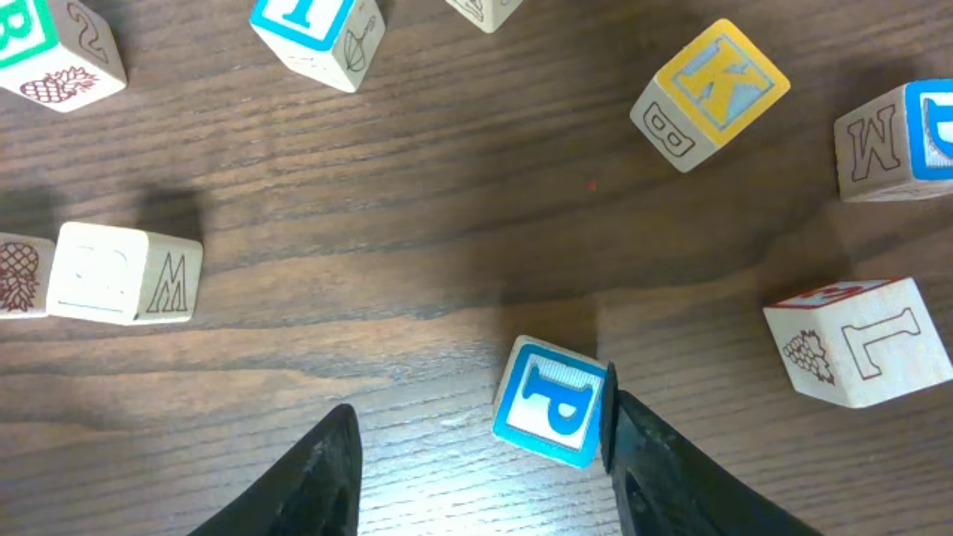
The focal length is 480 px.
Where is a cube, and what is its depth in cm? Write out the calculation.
Pixel: (547, 407)
Edges: (537, 452), (570, 352)
Span in pixels = √((570 − 537)² + (452 − 352)²) = 105 px
True span ≈ 3.0 cm
Distance from the camera = focal length × true span / span in pixels = 480 × 3.0 / 105 = 13.7 cm
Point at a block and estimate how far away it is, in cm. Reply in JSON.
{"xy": [858, 343], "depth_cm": 13.6}
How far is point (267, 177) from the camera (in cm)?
18.2
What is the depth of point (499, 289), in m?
0.173
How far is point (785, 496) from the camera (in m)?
0.162
